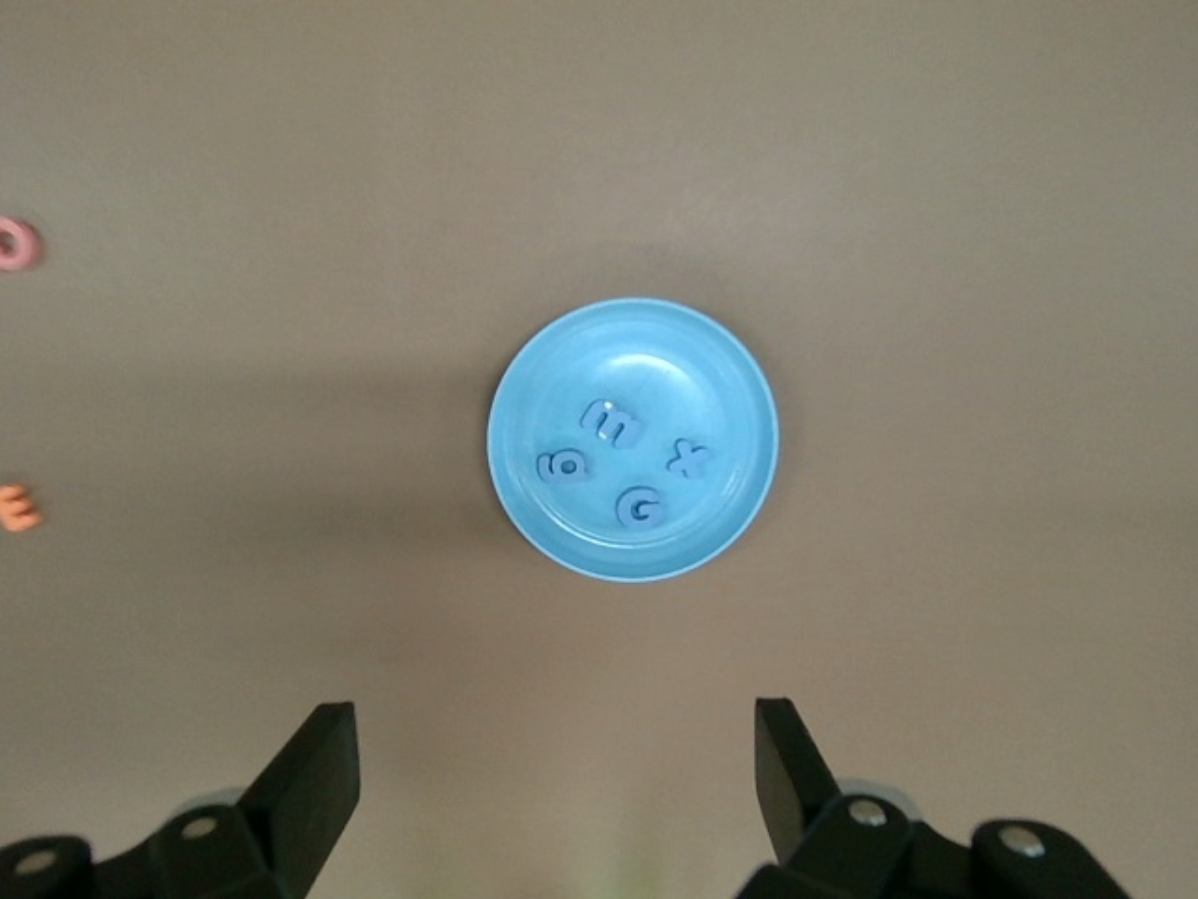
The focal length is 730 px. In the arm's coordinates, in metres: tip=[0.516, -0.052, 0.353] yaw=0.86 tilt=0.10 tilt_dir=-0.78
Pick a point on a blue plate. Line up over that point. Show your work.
Blue plate: at (633, 426)
Spot straight below the gripper: (586, 429)
Offset right in the picture ~ 0.034 m
Offset up in the picture ~ 0.002 m
Picture right, in the arm's axes = (cos(yaw), sin(yaw)) = (cos(0.86), sin(0.86)) = (0.652, 0.758)
Picture up, in the arm's axes = (-sin(yaw), cos(yaw)) = (-0.758, 0.652)
Move = offset right * picture right + offset up * picture up = 0.034 * (0.652, 0.758) + 0.002 * (-0.758, 0.652) = (0.021, 0.027) m
Target = tip + move = (0.516, -0.052) + (0.021, 0.027) = (0.537, -0.025) m
Distance to move = sqrt(0.021**2 + 0.027**2) = 0.034 m
Lined up before the move (within 0.02 m)? 0.034 >= 0.02, so no
